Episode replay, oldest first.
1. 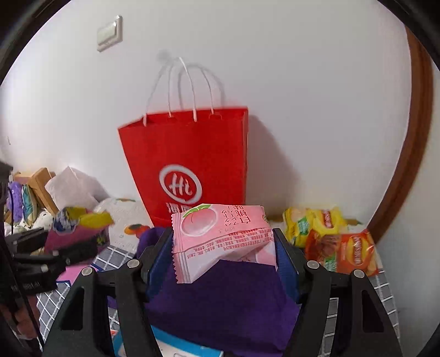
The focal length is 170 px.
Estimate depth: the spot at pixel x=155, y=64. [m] Roughly 0.271 metres.
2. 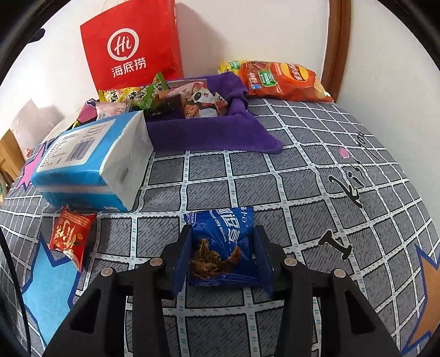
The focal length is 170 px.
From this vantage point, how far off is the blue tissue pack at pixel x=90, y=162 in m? Roughly 0.100 metres.
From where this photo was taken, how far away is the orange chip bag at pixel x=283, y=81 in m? Roughly 0.266 metres.
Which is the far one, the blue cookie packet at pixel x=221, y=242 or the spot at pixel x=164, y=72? The spot at pixel x=164, y=72.
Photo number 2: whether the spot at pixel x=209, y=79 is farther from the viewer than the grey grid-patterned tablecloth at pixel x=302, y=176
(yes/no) Yes.
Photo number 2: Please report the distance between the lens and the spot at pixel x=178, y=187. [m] Roughly 0.152 metres.
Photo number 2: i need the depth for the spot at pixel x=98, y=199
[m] Roughly 0.120 metres.
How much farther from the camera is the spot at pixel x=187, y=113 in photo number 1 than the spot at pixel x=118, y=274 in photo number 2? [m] 0.256 metres.
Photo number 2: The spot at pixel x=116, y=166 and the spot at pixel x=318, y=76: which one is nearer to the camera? The spot at pixel x=116, y=166.
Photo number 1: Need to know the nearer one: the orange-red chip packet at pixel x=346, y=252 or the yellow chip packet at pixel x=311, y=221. The orange-red chip packet.
